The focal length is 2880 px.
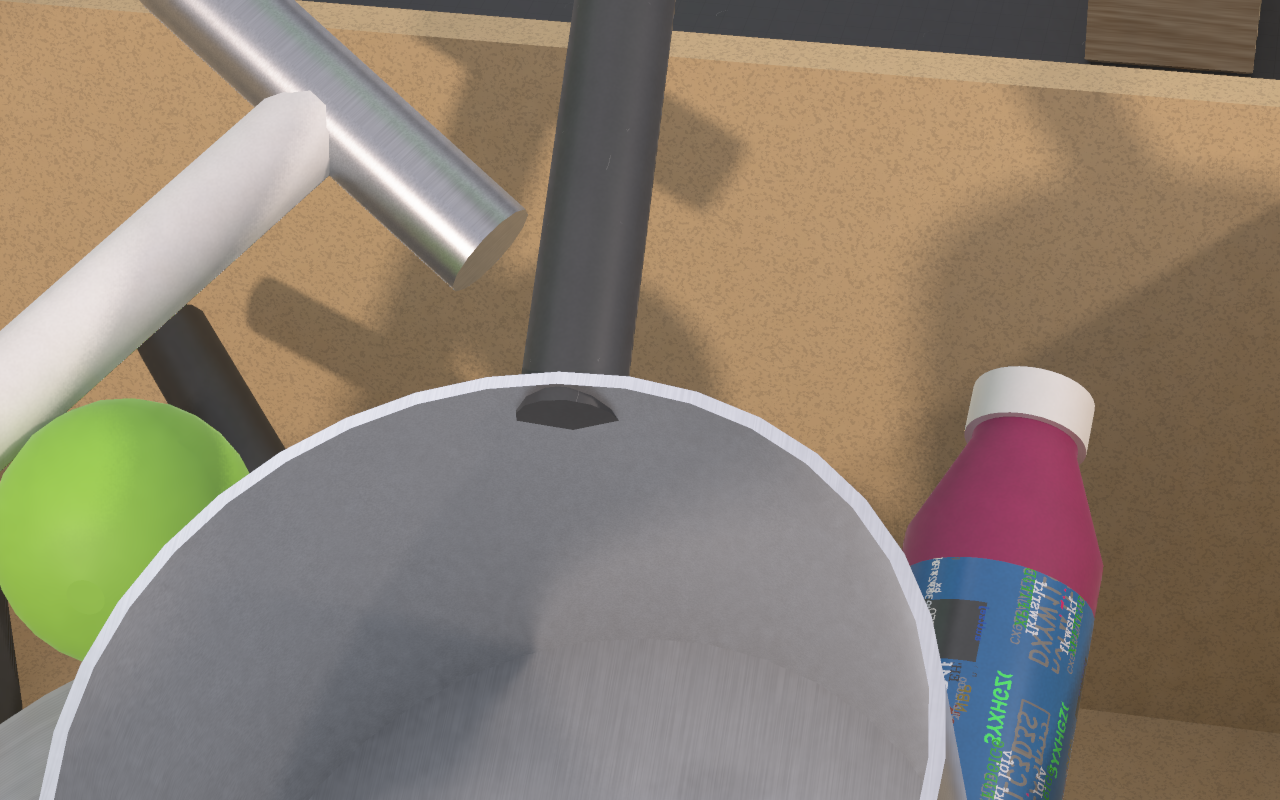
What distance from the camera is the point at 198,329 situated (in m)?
0.815

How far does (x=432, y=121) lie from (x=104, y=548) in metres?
0.203

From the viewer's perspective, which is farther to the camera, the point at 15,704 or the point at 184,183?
the point at 15,704

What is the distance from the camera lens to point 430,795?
628 mm

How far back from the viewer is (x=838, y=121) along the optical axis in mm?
780

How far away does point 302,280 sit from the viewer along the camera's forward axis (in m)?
0.854

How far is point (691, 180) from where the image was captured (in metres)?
0.802

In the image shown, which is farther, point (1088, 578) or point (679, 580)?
point (1088, 578)

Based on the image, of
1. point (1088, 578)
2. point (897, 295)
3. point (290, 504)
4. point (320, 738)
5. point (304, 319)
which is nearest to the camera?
point (290, 504)

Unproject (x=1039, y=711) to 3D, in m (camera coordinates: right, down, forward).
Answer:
(0.090, 0.070, 0.649)

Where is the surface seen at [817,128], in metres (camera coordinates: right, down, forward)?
(0.048, -0.074, 0.783)

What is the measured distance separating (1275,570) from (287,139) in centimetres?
32.1

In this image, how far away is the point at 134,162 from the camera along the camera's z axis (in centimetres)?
84.3

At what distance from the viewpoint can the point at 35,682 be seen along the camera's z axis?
911 millimetres

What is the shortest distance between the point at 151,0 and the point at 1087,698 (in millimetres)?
359

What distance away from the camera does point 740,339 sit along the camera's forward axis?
831mm

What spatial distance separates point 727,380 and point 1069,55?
175.1 cm

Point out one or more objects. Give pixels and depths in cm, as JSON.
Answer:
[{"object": "bottle", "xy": [1013, 581], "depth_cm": 65.9}]
